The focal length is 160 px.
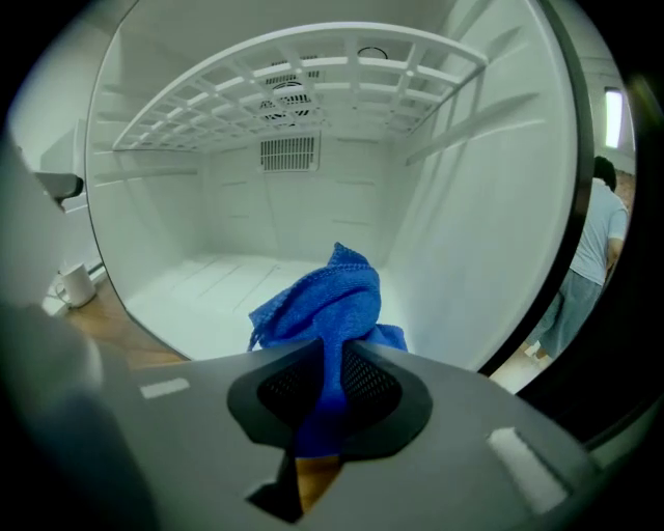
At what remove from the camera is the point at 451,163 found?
0.081 m

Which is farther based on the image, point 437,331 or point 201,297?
point 201,297

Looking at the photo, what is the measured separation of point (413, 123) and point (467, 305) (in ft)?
0.592

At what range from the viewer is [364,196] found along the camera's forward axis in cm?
22.2

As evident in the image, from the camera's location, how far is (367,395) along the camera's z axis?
0.237ft

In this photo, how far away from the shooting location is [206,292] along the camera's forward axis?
6.74 inches

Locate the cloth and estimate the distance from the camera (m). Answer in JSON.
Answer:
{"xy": [333, 297], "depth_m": 0.107}

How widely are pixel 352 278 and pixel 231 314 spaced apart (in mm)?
138

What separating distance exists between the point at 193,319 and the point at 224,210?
210 mm

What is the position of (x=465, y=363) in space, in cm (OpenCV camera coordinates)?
(6.9, 5.4, 6.0)

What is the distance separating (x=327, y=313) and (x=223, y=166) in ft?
1.015

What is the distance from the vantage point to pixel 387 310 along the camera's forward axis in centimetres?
16.9

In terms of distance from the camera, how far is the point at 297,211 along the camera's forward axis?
0.244 meters

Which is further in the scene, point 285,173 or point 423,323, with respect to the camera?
point 285,173

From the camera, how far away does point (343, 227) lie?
0.804 feet

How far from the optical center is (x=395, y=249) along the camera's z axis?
20.6cm

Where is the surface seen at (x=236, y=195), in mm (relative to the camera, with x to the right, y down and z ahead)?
(-178, -120, 242)

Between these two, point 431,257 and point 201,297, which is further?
point 201,297
